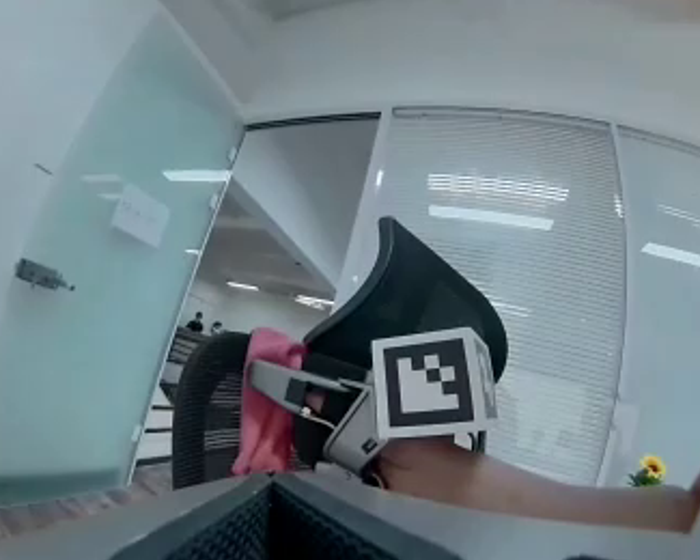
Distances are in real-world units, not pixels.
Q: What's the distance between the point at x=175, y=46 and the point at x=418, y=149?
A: 135.1 centimetres
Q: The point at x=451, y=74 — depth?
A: 164.8 centimetres
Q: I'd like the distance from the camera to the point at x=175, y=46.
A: 134.6 centimetres
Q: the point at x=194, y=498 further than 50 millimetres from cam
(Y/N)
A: Y
